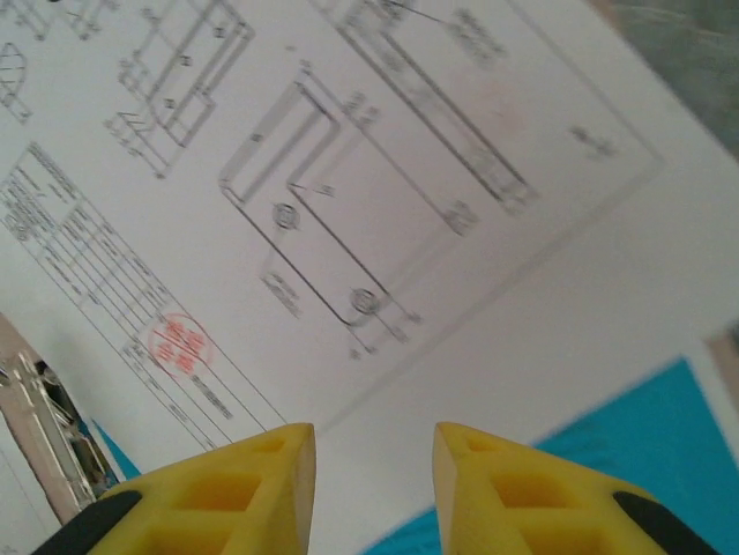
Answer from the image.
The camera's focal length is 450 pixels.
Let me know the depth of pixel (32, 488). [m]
Roughly 0.208 m from the viewpoint.

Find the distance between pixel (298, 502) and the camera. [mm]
Pixel (298, 502) sits about 76 mm away.

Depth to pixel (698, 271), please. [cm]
About 11.3 cm.

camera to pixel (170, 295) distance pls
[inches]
Roughly 6.3 in.

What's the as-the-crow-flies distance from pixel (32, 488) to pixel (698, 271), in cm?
Straight line: 27.7 cm.

